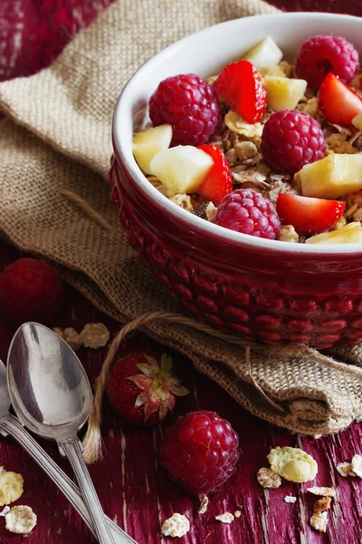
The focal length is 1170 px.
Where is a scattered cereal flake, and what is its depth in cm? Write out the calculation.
Location: (292, 464)
Opposite edges: (269, 454), (316, 473)
Span in the image = sqrt((316 - 269)**2 + (473 - 454)**2) = 51 px
Actual span ~ 1.5 cm
Distance from the camera = focal length * actual span / span in the image = 1170 * 1.5 / 51 = 34.4 cm
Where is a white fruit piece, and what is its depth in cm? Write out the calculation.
Location: (181, 169)
Opposite edges: (152, 173), (213, 163)
Span in the image = sqrt((213 - 152)**2 + (173 - 163)**2) = 62 px
Actual span ~ 1.8 cm
Distance from the camera = focal length * actual span / span in the image = 1170 * 1.8 / 62 = 34.0 cm
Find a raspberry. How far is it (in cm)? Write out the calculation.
Location: (200, 451)
Opposite edges: (192, 493), (208, 412)
Span in the image = sqrt((208 - 192)**2 + (493 - 412)**2) = 83 px
Actual span ~ 2.4 cm
Distance from the camera = focal length * actual span / span in the image = 1170 * 2.4 / 83 = 33.8 cm
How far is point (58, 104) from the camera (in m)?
0.438
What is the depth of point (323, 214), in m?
0.337
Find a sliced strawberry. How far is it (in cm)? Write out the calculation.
Location: (309, 213)
Opposite edges: (277, 209), (341, 216)
Span in the image = sqrt((341 - 277)**2 + (216 - 209)**2) = 64 px
Actual span ~ 1.9 cm
Distance from the camera = focal length * actual span / span in the image = 1170 * 1.9 / 64 = 34.7 cm
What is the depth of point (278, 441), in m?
0.354
